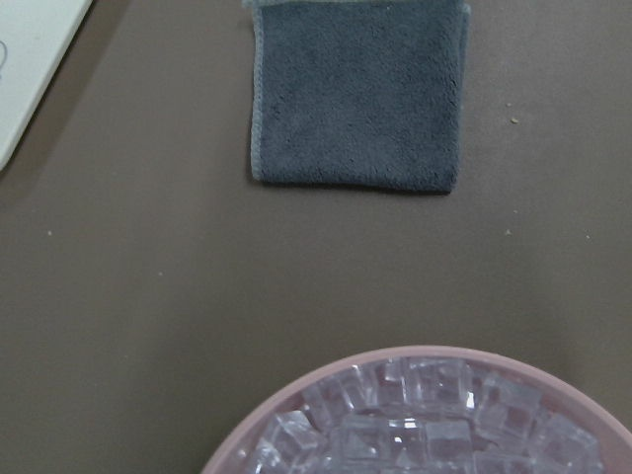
> Now find how far pixel (x=534, y=28) is from pixel (x=577, y=135). Measure in millimeters. Number only.
72
> What's the z-distance of pixel (x=534, y=28) from the camera in millimeters? Number only.
282
> Work out how far pixel (x=149, y=375) is from the camera's viewpoint. Measure in millimeters. Number only.
273
> In this picture, how far from the camera is pixel (x=120, y=242) in millimeters? Number only.
281
